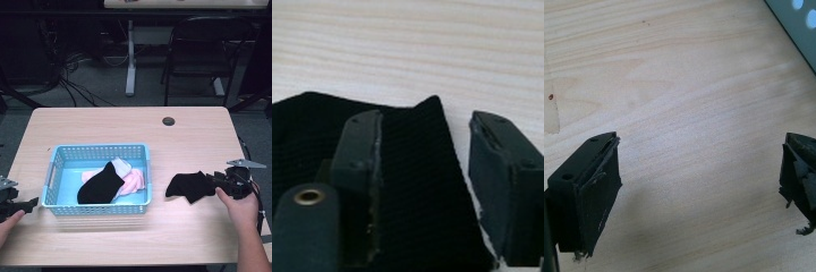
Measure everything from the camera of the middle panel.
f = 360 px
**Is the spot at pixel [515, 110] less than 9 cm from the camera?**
Nope

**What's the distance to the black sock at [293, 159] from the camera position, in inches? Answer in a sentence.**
The distance from the camera to the black sock at [293, 159] is 7.0 in.

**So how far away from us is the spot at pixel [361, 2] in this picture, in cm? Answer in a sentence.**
Measured from the camera, the spot at pixel [361, 2] is 24.1 cm away.

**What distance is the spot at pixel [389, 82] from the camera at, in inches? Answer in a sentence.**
The spot at pixel [389, 82] lies at roughly 8.0 in from the camera.

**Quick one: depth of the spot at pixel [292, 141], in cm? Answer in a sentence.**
Seen from the camera, the spot at pixel [292, 141] lies at a depth of 18.4 cm.

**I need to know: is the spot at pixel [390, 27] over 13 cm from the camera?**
Yep

